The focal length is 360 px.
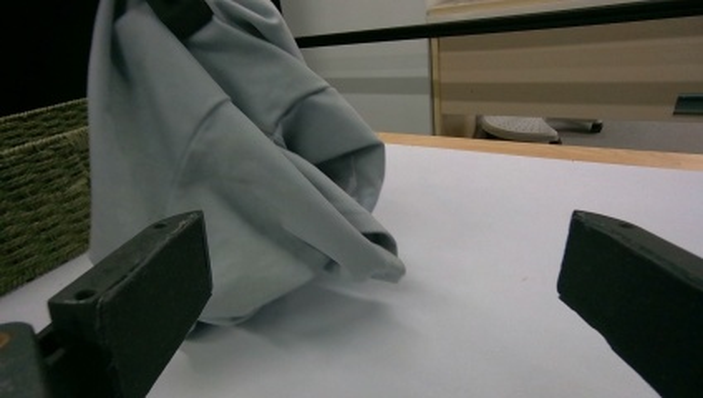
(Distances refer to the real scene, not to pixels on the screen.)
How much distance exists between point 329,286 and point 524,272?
149 mm

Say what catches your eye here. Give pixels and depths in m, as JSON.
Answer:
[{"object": "cloth", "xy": [231, 166], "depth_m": 0.204}]

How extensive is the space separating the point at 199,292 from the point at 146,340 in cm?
2.0

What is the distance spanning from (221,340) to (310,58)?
1743 millimetres

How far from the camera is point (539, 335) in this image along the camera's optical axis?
0.220 meters

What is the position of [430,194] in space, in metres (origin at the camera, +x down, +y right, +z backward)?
(-0.004, 0.086, -0.391)

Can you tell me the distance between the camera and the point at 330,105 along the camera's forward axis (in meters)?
0.223

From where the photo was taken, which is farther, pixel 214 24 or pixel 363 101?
pixel 363 101

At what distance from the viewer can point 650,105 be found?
1146 mm

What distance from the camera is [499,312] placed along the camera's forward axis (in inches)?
9.44

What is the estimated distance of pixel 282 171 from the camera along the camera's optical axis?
0.201 metres

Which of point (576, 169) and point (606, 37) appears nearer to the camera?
point (576, 169)

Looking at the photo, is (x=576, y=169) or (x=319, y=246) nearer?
(x=319, y=246)

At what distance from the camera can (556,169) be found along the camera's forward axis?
1.300ft

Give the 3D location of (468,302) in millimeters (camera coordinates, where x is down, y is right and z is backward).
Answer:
(73, 82, -251)

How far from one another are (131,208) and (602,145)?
214.0 cm

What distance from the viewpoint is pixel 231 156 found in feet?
0.664

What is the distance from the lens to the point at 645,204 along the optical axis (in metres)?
0.321
